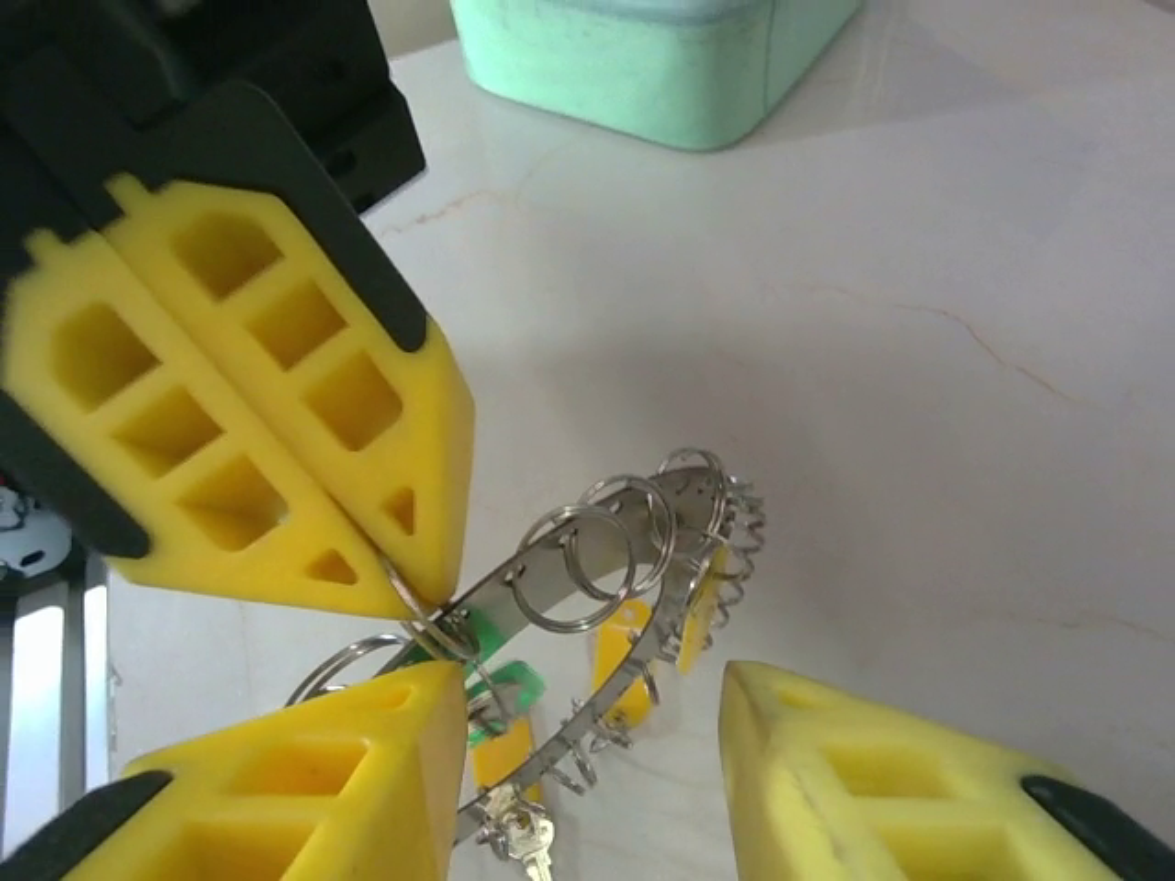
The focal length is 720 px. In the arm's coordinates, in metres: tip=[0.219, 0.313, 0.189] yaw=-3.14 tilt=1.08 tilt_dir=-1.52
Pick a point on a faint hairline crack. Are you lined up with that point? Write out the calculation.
Faint hairline crack: at (1034, 377)
Where the gripper would land, going straight down: (636, 846)
Error right in the image ≈ 0.186 m
Error up in the image ≈ 0.186 m
Image right, in the arm's axes = (cos(yaw), sin(yaw)) = (cos(-3.14), sin(-3.14)) = (-1.000, -0.002)
Image up, in the arm's axes = (-sin(yaw), cos(yaw)) = (0.002, -1.000)
Move = error right · image right + error up · image up = 0.186 · (-1.000, -0.002) + 0.186 · (0.002, -1.000) = (-0.186, -0.186) m
Goal = tip + move = (0.219, 0.313) + (-0.186, -0.186) = (0.033, 0.127) m
Distance to move = √((-0.186)² + (-0.186)²) = 0.263 m
Lined up (within 0.02 m)? 0.263 ≥ 0.02, so no
